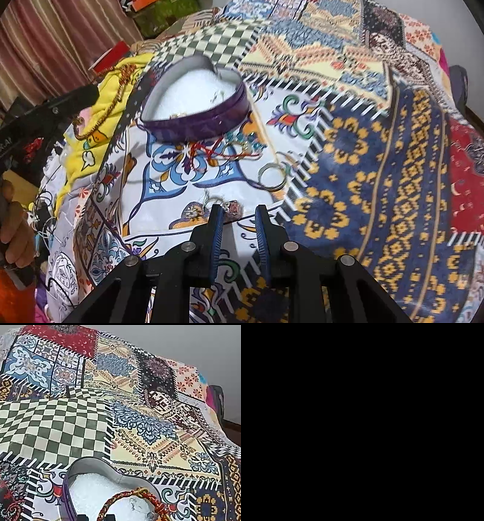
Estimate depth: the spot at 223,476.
approximately 12.3 inches
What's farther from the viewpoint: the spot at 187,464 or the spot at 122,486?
the spot at 187,464
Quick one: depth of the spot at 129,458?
approximately 11.1 inches
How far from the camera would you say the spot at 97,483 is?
approximately 8.7 inches
